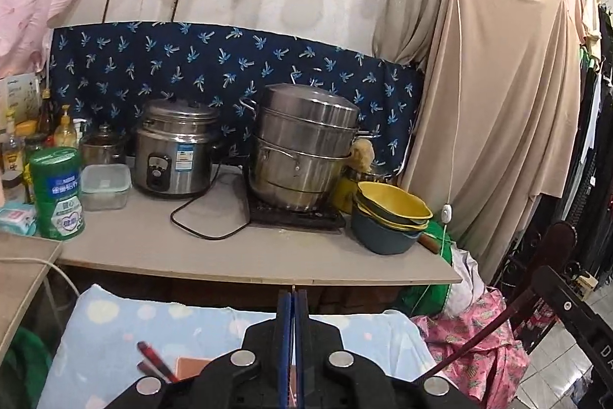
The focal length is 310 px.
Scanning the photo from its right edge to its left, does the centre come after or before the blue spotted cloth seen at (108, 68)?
before
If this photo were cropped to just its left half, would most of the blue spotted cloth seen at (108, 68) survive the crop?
yes
